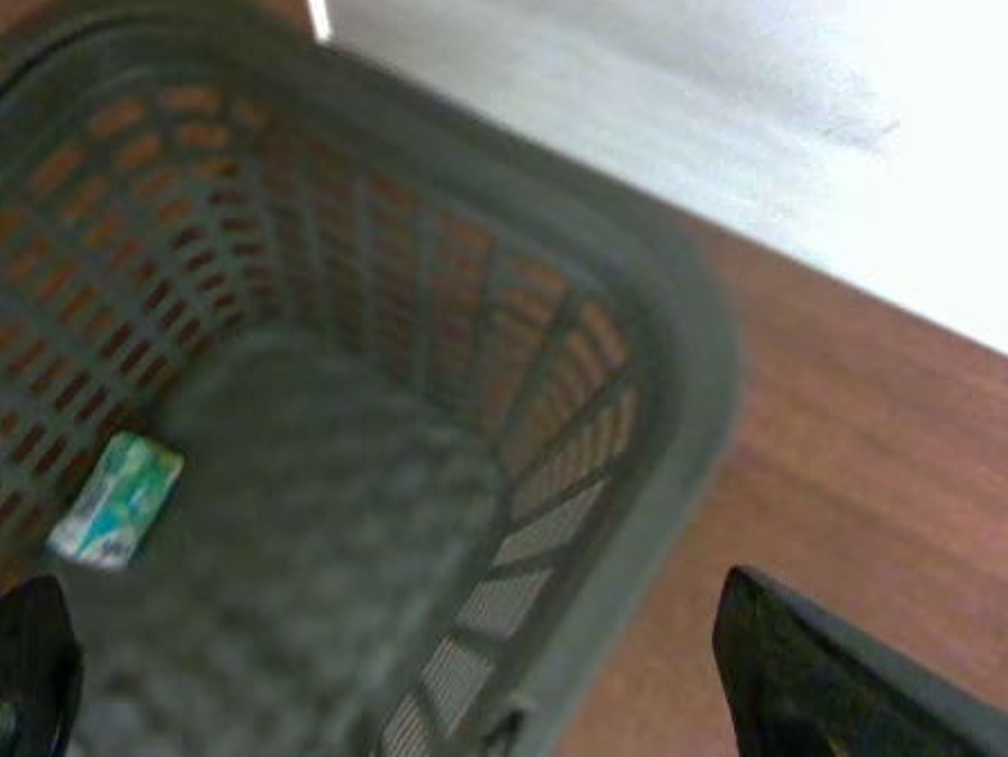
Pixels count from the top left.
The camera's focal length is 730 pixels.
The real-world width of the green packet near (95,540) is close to 4.5 cm.
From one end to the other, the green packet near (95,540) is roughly 7.8 cm.
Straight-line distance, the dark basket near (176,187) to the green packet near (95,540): 20.6 cm.
